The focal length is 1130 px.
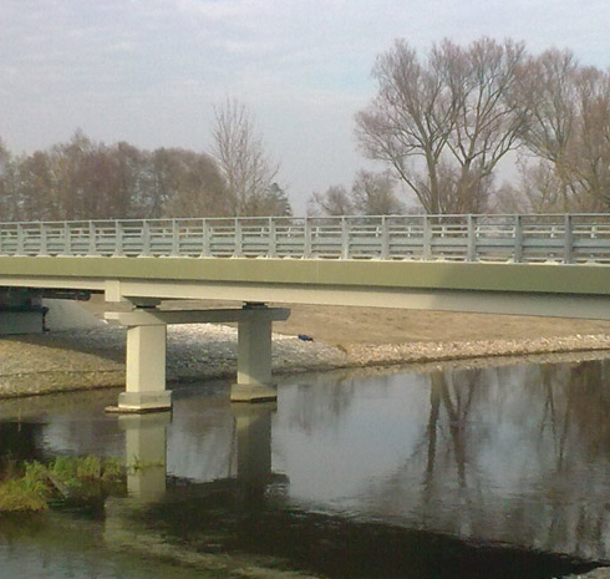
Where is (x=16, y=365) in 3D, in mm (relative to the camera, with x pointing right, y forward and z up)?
(-9791, 38438, -2583)

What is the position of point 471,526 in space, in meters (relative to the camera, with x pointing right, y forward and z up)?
(2.87, 19.37, -4.08)

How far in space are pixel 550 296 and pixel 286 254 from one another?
849 cm

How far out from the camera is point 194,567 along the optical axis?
649 inches

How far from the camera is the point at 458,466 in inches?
989

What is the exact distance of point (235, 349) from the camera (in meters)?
45.3

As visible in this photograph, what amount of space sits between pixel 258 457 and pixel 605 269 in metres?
9.47

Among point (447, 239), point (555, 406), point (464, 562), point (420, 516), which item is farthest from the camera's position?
point (555, 406)

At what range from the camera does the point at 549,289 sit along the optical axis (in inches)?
850

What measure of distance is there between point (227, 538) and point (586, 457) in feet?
35.2

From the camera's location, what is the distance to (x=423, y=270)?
24.0 metres

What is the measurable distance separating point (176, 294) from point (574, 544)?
15710 millimetres

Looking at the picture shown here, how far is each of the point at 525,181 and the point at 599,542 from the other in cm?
4696

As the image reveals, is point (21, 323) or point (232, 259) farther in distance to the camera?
point (21, 323)

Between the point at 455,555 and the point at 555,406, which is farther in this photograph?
the point at 555,406

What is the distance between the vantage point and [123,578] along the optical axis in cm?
1585

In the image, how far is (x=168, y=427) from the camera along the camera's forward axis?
1182 inches

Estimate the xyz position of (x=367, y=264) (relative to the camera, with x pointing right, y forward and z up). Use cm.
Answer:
(140, 2524, 55)

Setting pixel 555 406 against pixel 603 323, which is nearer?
pixel 555 406

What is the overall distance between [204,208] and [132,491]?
1981 inches

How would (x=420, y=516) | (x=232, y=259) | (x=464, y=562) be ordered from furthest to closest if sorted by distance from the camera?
(x=232, y=259) → (x=420, y=516) → (x=464, y=562)

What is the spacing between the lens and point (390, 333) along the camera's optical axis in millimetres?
50876

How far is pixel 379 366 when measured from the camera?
149 ft
